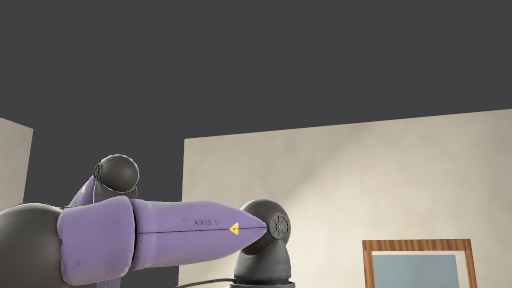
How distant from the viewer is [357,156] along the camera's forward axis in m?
3.092

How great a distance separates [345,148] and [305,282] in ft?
3.487

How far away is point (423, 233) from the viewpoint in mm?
2824

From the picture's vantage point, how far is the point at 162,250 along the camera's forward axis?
346 mm

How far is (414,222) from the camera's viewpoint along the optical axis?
2859 millimetres

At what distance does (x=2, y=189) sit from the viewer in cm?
294.5

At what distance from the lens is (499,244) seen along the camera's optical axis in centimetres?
267.6

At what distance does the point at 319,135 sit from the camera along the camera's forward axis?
322.1 cm

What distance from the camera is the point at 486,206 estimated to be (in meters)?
2.754

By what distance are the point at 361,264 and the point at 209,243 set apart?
275.6 centimetres

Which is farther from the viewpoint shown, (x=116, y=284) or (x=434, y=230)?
(x=434, y=230)

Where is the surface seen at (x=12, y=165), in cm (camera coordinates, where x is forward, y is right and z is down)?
(304.4, -185.8, 16.4)

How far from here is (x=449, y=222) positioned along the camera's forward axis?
2795 millimetres

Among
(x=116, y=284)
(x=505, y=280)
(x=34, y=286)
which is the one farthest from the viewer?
(x=505, y=280)

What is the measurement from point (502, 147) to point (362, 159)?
960mm

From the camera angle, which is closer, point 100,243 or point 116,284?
point 100,243

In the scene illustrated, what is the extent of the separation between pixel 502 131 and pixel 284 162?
159.5 cm

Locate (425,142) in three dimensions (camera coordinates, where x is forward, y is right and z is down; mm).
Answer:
(2974, 1263, -11)

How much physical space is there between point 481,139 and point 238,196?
1873 mm

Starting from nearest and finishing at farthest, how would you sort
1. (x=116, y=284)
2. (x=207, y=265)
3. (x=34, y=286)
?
(x=34, y=286), (x=116, y=284), (x=207, y=265)

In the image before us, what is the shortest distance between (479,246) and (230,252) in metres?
2.844

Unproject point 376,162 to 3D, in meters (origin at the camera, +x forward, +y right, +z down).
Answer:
(3.039, 0.918, 0.141)

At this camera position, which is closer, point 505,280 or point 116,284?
point 116,284
